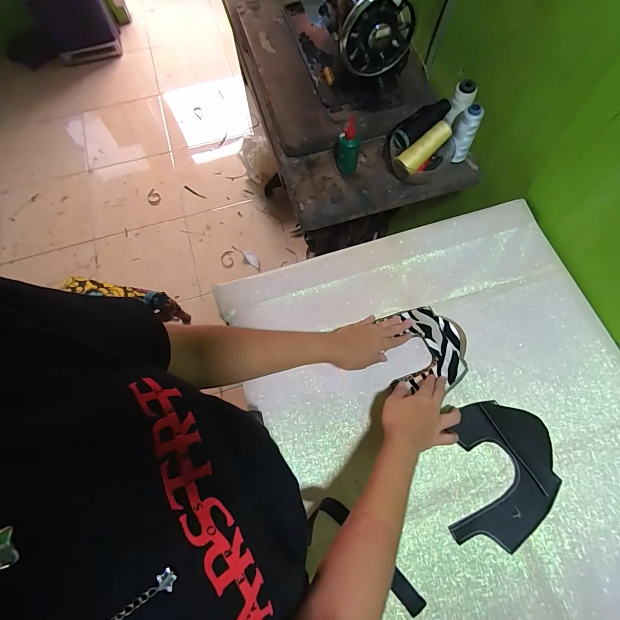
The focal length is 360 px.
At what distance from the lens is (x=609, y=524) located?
501 millimetres

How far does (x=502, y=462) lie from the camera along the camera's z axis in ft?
1.739

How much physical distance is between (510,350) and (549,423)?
122mm

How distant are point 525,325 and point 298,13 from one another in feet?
3.015

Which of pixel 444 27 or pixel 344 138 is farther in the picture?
pixel 444 27

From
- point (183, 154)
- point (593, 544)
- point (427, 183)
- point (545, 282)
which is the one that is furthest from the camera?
point (183, 154)

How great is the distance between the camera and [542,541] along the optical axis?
19.48 inches

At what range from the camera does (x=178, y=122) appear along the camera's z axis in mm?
1808

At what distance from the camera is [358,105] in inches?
31.51

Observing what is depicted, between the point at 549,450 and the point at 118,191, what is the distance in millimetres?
1848

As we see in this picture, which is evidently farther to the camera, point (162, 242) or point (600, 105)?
point (162, 242)

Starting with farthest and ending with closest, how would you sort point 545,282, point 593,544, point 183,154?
point 183,154, point 545,282, point 593,544

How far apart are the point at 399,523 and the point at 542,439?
30.6cm

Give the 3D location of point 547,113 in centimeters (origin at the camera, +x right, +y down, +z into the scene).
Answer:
(40.2, -33.3, 60.7)

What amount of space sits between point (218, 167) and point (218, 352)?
1536 millimetres

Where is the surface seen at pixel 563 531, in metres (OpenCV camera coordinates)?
(0.352, 0.307, 0.498)

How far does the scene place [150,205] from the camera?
5.327 ft

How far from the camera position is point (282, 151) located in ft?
2.511

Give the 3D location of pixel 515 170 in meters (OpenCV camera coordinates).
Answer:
(0.407, -0.276, 0.710)

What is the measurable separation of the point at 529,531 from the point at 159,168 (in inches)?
72.92

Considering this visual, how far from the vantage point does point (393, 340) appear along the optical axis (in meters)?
0.585

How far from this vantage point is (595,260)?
0.594 meters

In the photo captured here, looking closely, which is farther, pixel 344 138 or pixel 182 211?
pixel 182 211
